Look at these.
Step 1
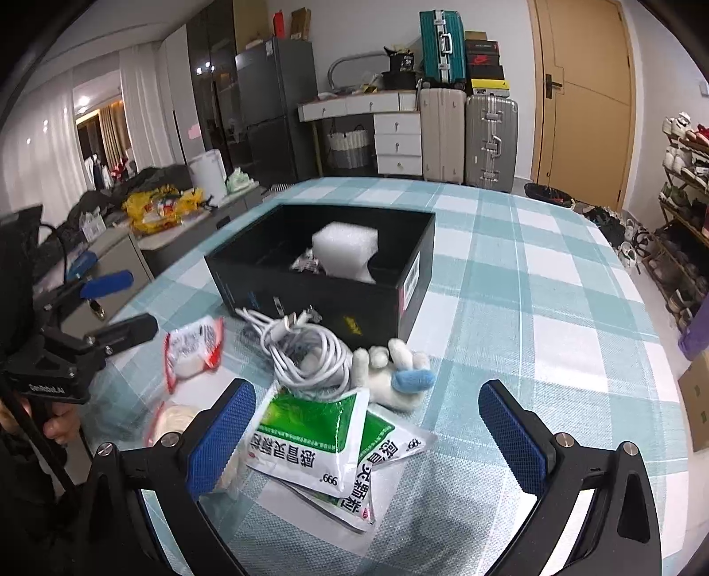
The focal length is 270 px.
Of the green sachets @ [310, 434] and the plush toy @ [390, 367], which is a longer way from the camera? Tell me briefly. The plush toy.
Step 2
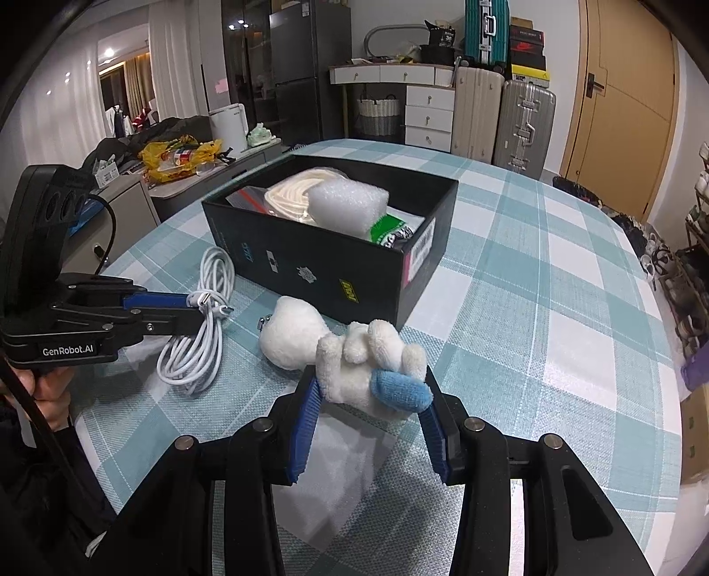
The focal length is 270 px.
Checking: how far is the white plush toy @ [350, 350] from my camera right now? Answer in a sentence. That's 10.6 cm.
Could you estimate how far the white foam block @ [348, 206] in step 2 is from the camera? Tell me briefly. Roughly 13.1 cm.
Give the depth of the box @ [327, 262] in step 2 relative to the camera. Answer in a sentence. Its depth is about 15.3 cm.
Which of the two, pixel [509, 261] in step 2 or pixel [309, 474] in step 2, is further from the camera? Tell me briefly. Pixel [509, 261] in step 2, by depth.
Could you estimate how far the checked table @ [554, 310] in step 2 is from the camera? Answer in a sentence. The depth is 19.5 cm.
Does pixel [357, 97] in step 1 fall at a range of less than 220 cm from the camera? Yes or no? Yes.
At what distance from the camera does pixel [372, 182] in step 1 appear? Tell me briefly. Approximately 55.6 cm.
